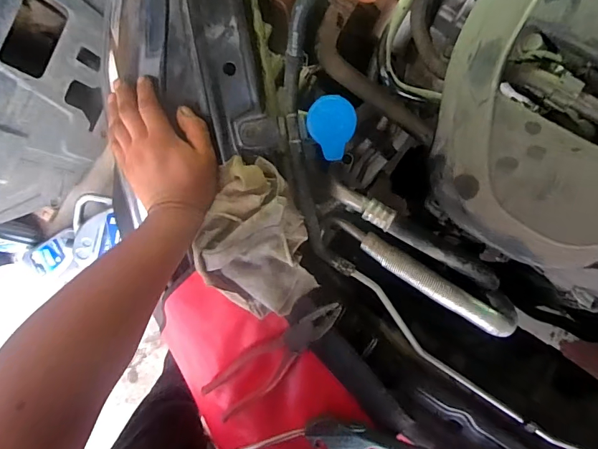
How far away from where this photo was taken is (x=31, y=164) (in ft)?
3.89

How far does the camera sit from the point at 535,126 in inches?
13.29

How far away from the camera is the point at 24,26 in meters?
1.08

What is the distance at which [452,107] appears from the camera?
1.163ft

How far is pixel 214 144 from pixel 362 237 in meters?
0.20

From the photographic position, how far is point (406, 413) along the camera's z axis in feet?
1.58

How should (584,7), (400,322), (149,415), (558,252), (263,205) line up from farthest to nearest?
(149,415)
(400,322)
(263,205)
(558,252)
(584,7)

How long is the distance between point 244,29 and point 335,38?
10.4 cm

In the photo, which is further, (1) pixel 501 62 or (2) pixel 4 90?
(2) pixel 4 90

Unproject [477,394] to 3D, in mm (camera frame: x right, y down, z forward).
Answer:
(210, 200, 493)

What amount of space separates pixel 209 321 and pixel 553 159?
0.40 metres

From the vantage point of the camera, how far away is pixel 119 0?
44.9 cm

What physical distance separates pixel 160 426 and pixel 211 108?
637mm

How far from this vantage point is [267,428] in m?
0.51

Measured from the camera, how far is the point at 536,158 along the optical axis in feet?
1.12

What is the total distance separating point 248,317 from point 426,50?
1.128 feet

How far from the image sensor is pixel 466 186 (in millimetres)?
370

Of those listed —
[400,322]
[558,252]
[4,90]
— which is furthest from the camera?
[4,90]

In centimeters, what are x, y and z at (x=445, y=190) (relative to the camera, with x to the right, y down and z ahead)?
(13.8, -3.2, 39.3)

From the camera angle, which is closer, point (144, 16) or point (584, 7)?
point (584, 7)

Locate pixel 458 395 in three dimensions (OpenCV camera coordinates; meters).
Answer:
(0.187, 0.200, 0.490)

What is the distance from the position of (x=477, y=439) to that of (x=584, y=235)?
0.27m

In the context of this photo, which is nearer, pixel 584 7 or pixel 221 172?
pixel 584 7
